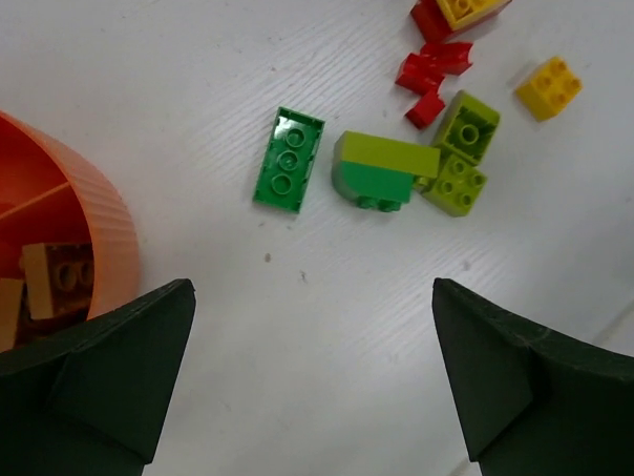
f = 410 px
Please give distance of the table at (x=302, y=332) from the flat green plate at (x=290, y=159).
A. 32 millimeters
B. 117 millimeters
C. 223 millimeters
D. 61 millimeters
B
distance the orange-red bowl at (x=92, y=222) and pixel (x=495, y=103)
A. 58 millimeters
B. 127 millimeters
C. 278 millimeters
C
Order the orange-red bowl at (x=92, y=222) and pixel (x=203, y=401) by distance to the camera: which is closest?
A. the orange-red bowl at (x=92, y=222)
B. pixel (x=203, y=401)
A
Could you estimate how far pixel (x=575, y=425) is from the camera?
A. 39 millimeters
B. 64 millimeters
B
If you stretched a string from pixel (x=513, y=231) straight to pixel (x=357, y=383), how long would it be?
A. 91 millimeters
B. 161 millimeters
B
